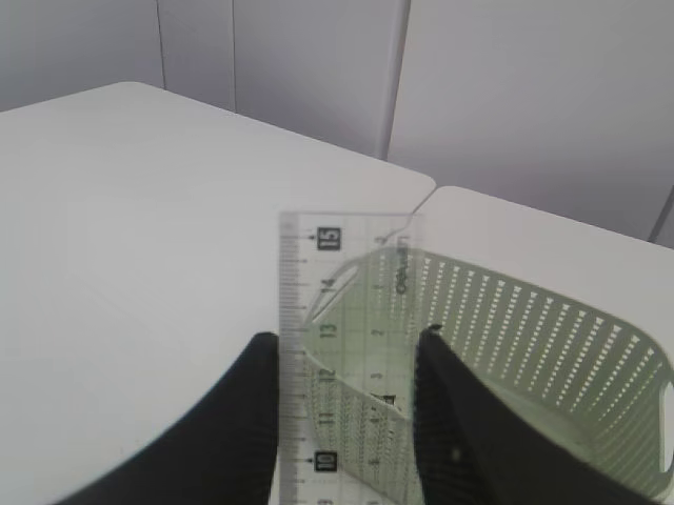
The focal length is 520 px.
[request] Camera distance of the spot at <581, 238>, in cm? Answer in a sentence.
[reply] The depth is 61.0 centimeters.
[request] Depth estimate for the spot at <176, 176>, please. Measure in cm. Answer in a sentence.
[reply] It's roughly 64.1 centimeters from the lens.
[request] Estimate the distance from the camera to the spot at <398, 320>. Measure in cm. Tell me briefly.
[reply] Approximately 11.5 centimeters.
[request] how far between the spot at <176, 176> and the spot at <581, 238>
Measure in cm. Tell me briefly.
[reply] Estimated: 49.2 centimeters.
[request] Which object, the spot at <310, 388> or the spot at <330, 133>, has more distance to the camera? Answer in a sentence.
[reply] It would be the spot at <330, 133>.
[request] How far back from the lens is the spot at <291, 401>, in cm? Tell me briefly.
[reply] Roughly 11.7 centimeters.
